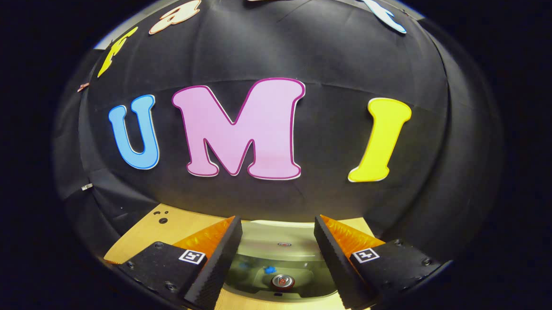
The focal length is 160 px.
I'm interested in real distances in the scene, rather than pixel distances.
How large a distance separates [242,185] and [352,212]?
434 millimetres

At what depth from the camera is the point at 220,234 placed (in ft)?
0.34

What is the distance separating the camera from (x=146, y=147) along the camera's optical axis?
15.18 inches

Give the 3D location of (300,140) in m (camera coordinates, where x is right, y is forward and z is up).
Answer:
(0.061, 0.369, 0.040)

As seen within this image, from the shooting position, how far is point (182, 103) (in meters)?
0.33

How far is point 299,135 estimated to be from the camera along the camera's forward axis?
0.36 metres

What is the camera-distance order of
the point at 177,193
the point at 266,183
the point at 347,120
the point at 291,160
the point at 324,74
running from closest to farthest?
the point at 324,74 < the point at 347,120 < the point at 291,160 < the point at 266,183 < the point at 177,193

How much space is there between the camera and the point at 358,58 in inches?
9.97

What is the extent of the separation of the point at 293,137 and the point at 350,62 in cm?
25.6

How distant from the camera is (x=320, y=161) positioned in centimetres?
39.5

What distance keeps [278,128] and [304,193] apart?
24.3 centimetres

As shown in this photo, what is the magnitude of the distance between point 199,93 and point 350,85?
364mm

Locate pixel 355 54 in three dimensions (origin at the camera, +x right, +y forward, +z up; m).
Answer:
(0.189, 0.250, 0.271)

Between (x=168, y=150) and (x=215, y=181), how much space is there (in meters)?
0.20

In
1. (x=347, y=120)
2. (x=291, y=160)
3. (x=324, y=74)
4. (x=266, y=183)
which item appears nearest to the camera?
(x=324, y=74)

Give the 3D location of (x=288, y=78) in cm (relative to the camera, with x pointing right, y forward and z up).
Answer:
(2.7, 29.6, 18.9)

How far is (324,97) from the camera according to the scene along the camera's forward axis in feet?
1.03

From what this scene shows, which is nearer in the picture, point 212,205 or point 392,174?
point 392,174

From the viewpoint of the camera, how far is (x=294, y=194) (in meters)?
0.46

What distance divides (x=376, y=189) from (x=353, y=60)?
0.46 metres

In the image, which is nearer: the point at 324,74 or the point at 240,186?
the point at 324,74

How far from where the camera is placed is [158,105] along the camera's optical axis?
1.078 ft

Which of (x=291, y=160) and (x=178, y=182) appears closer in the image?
(x=291, y=160)
